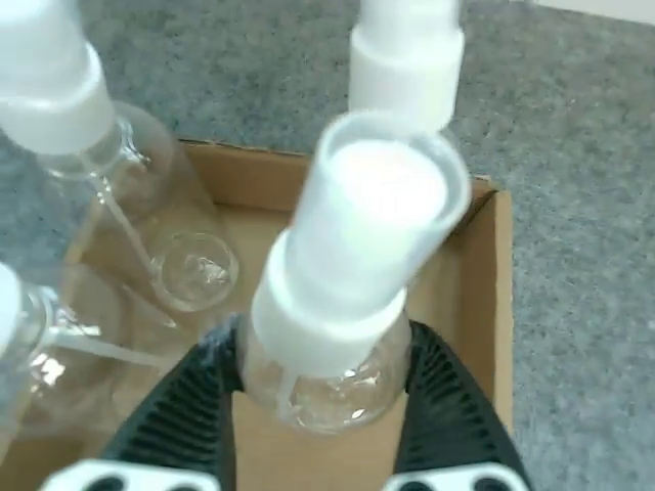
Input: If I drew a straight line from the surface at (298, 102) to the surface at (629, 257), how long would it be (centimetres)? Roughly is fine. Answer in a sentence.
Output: Measured point to point, the surface at (298, 102) and the surface at (629, 257) are 17 cm apart.
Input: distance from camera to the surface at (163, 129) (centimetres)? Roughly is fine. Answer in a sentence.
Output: Along the camera's viewing axis, the surface at (163, 129) is 13 cm out.
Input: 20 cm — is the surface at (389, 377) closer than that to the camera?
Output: Yep.
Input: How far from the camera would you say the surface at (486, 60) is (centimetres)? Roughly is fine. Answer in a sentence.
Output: The surface at (486, 60) sits 25 cm from the camera.
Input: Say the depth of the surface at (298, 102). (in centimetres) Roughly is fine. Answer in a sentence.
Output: The surface at (298, 102) appears at a camera distance of 24 cm.
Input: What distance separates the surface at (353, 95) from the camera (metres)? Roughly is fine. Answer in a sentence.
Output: The distance between the lens and the surface at (353, 95) is 0.10 m.
